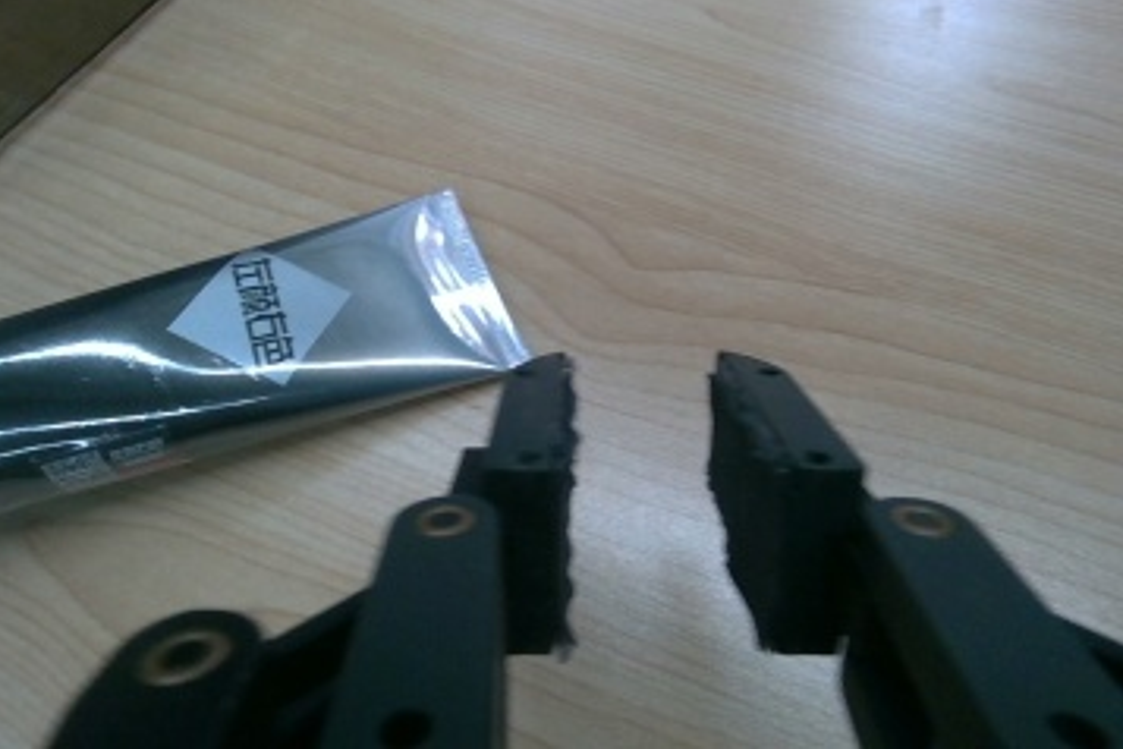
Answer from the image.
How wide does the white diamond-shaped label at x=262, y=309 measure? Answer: That'd be about 2.9 cm.
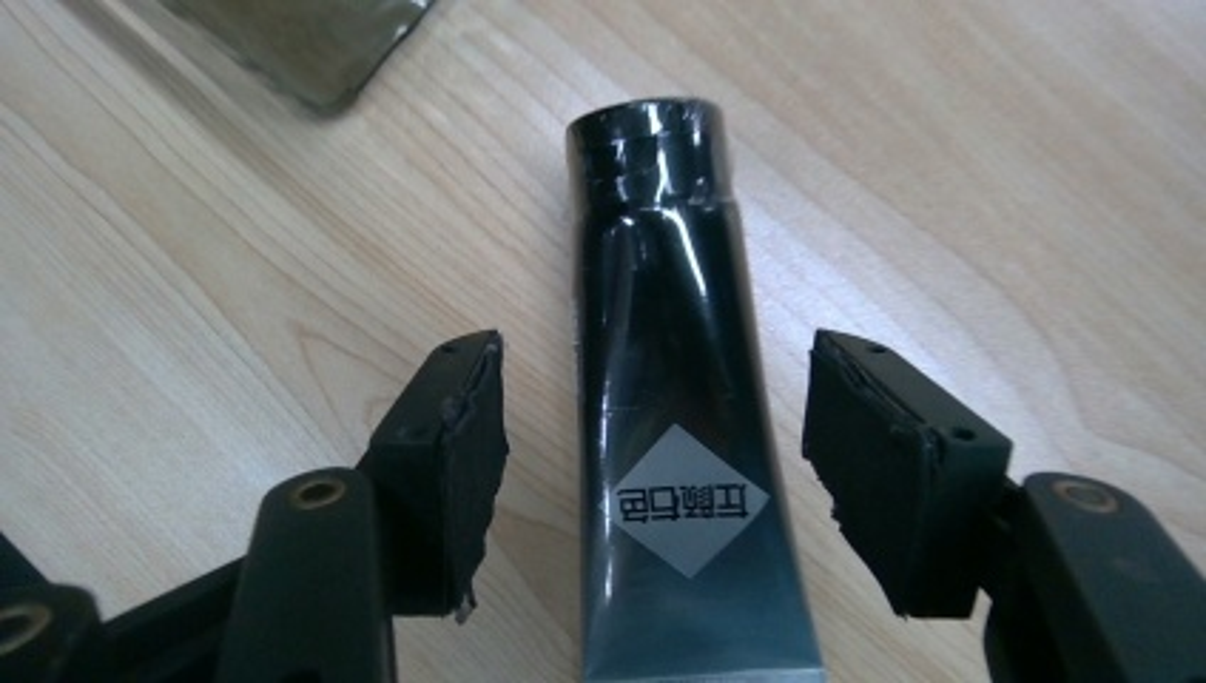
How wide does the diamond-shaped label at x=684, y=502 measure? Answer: That'd be about 2.4 cm.
